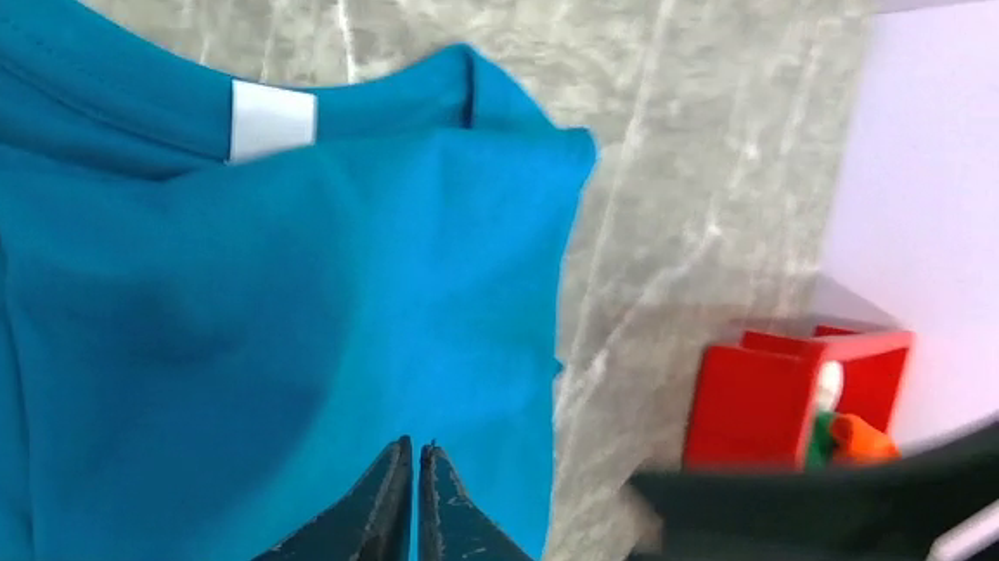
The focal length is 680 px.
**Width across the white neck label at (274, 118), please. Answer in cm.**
About 2.5 cm

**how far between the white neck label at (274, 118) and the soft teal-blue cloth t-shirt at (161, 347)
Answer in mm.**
About 73 mm

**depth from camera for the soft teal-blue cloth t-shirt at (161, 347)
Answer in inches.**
About 6.8 in

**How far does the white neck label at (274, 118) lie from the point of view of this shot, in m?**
About 0.192 m

